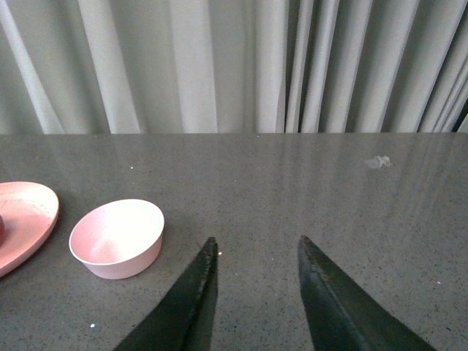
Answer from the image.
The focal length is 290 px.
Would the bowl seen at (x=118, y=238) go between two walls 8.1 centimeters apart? no
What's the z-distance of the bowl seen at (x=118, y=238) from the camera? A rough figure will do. It's 16 inches away.
